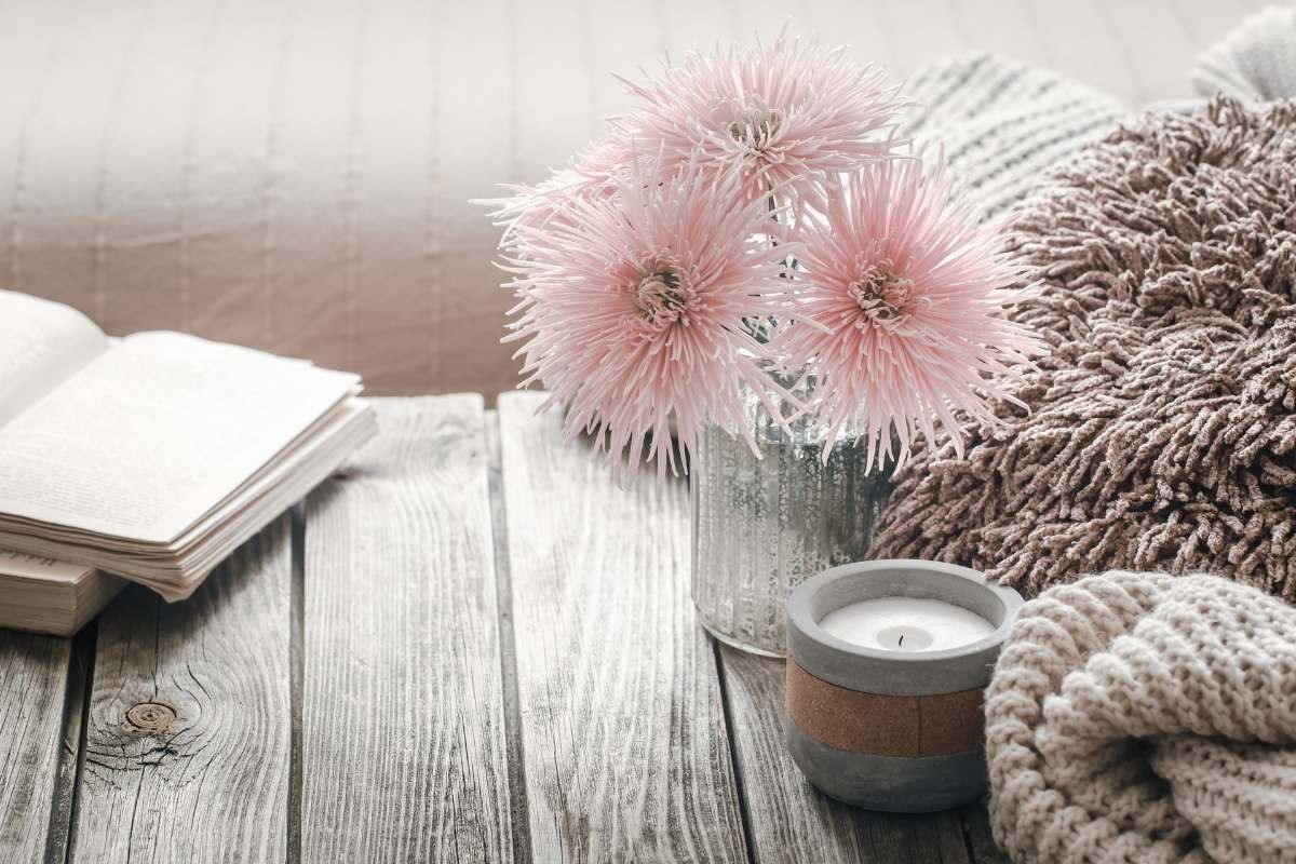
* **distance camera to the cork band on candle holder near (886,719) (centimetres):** 94.8
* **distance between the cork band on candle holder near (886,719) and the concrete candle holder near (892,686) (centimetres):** 1.8
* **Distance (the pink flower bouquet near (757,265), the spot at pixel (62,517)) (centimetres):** 41.1
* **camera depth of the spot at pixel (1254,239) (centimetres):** 107.2
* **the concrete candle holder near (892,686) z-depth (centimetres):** 93.9
